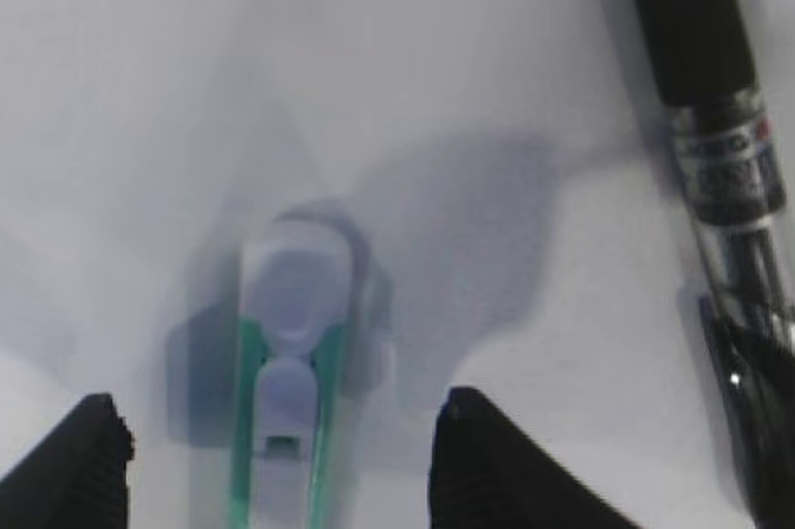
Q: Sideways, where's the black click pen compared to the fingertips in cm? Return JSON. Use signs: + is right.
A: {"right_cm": 7}
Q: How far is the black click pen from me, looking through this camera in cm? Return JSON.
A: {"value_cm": 12}
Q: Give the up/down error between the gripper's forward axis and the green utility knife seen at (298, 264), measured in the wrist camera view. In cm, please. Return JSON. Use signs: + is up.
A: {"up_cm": 2}
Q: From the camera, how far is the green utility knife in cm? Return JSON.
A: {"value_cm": 12}
